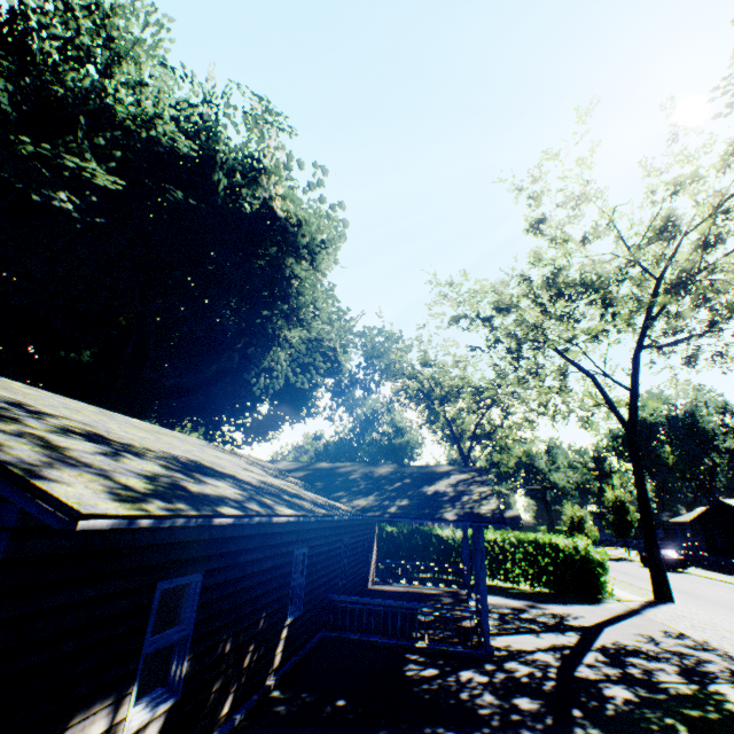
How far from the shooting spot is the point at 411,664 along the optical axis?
9664 mm

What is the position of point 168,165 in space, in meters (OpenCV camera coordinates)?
(-9.31, -9.42, 17.17)

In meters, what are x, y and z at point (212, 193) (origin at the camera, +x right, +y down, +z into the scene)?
(-7.64, -8.60, 18.17)

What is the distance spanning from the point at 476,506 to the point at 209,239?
16181 millimetres

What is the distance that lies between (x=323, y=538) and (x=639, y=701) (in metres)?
8.58

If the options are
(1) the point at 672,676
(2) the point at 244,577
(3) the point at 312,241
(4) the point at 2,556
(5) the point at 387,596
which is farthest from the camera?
(3) the point at 312,241

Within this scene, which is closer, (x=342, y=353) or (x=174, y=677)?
(x=174, y=677)

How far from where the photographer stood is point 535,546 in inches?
826

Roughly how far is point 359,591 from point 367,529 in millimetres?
2848

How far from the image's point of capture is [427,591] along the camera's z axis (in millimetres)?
18422

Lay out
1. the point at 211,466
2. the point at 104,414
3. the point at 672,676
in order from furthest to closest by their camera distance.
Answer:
1. the point at 672,676
2. the point at 104,414
3. the point at 211,466

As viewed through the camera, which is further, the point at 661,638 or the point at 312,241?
the point at 312,241

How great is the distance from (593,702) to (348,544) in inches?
347

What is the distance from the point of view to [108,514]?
2707 millimetres

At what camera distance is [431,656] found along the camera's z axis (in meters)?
10.3

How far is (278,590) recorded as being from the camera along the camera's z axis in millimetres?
8461

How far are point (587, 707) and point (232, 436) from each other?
69.4 ft

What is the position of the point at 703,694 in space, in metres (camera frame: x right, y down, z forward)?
(8.10, 7.88, 8.84)

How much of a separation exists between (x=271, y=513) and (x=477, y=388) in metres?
34.6

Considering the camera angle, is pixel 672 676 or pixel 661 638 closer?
pixel 672 676

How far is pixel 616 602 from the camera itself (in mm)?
18688

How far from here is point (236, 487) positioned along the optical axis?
6281 mm

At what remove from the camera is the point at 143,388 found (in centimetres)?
2112
